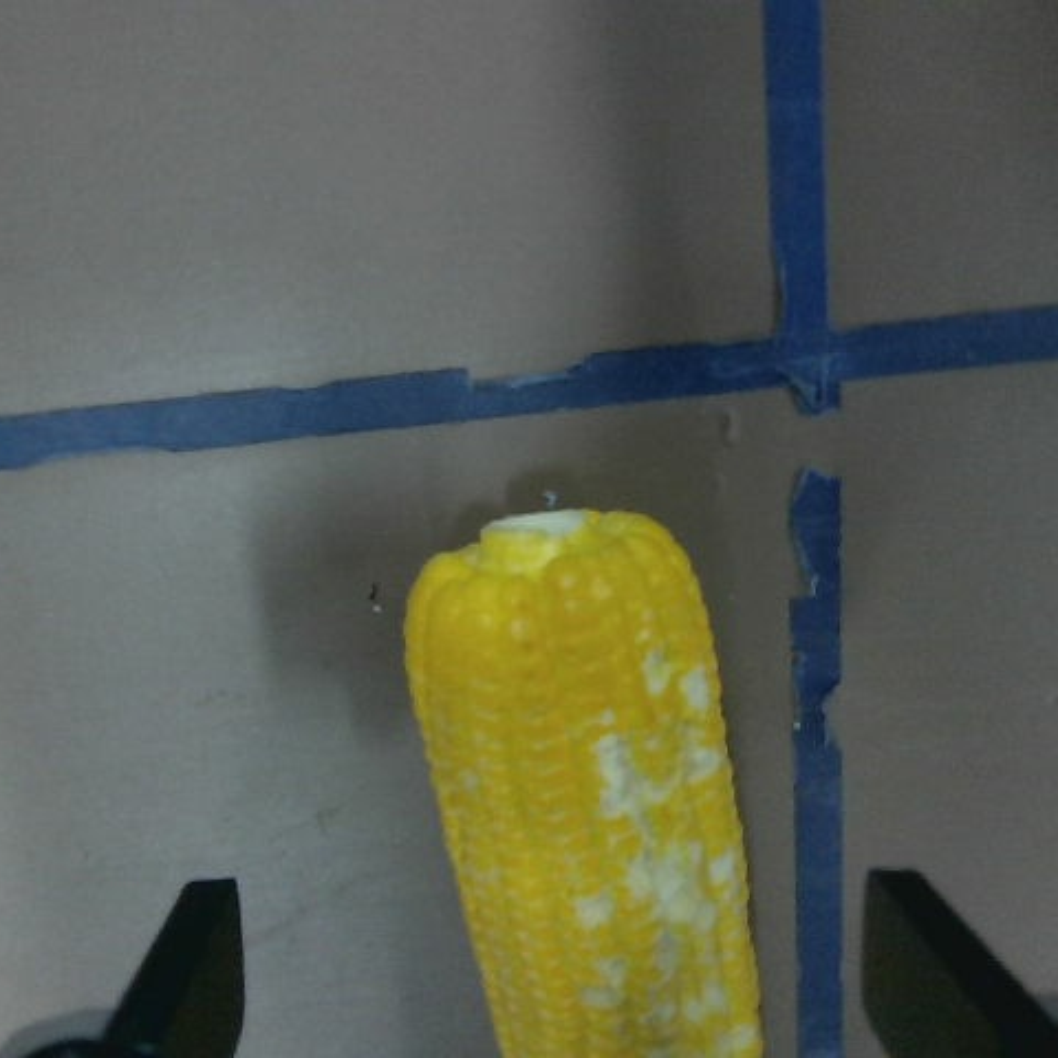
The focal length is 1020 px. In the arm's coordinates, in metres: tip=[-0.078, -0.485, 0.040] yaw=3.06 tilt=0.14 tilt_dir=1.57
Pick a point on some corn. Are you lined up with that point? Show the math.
Corn: pixel (558, 640)
Spot straight below the gripper: (541, 885)
Gap right in the picture: about 0.003 m
Gap up in the picture: about 0.040 m
Picture right, in the arm's axes = (cos(yaw), sin(yaw)) = (cos(3.06), sin(3.06)) = (-0.997, 0.082)
Picture up, in the arm's axes = (-sin(yaw), cos(yaw)) = (-0.082, -0.997)
Move = gap right * picture right + gap up * picture up = 0.003 * (-0.997, 0.082) + 0.040 * (-0.082, -0.997) = (-0.006, -0.040) m
Goal = tip + move = (-0.078, -0.485) + (-0.006, -0.040) = (-0.084, -0.525) m
Distance to move = sqrt((-0.006)^2 + (-0.040)^2) = 0.040 m
Lined up (within 0.02 m)? 0.040 >= 0.02, so no
